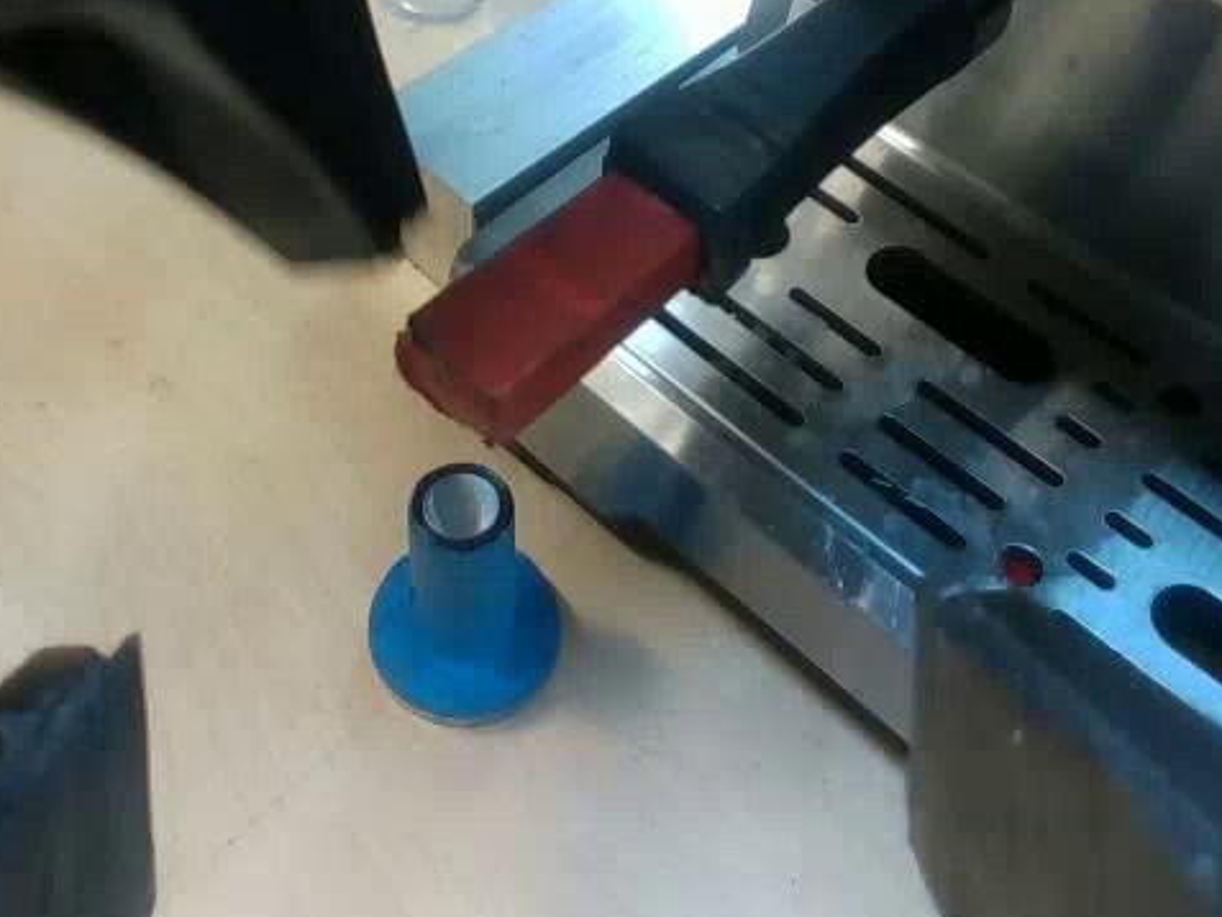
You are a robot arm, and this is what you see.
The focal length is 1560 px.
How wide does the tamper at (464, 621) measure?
Approx. 0.048 m
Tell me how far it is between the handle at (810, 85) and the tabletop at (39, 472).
Approx. 0.274 m
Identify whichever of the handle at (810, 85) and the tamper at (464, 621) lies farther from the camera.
The tamper
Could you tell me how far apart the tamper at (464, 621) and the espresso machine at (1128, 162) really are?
Approx. 0.205 m
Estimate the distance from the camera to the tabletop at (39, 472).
Approx. 0.450 m
